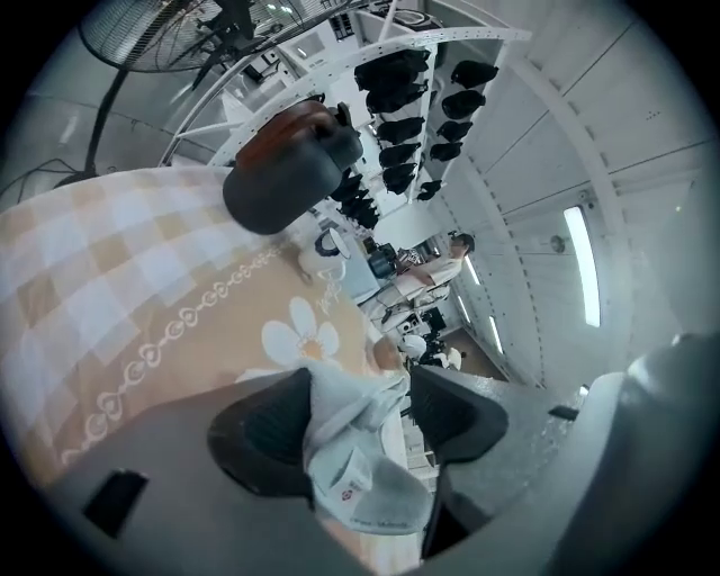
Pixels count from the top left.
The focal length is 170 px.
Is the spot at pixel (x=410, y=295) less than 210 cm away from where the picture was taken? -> yes
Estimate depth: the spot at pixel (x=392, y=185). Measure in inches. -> ~49.8 in
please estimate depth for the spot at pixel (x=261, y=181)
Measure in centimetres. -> ~18.7 cm
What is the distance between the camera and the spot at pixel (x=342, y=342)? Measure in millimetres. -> ~349 mm
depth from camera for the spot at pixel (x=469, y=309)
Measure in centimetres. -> ~513.1 cm
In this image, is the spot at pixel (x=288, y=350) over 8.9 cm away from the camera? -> yes
